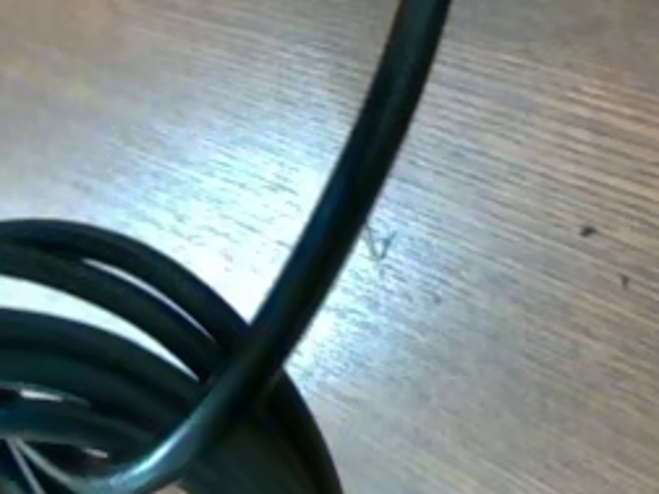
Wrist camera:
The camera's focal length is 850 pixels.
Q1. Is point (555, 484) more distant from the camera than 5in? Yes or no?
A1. yes

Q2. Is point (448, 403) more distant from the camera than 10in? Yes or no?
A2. no

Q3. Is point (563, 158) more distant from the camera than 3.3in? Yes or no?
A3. yes

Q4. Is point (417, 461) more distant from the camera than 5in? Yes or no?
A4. yes

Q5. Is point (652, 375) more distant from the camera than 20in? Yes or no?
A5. no

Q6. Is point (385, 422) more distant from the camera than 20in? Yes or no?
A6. no

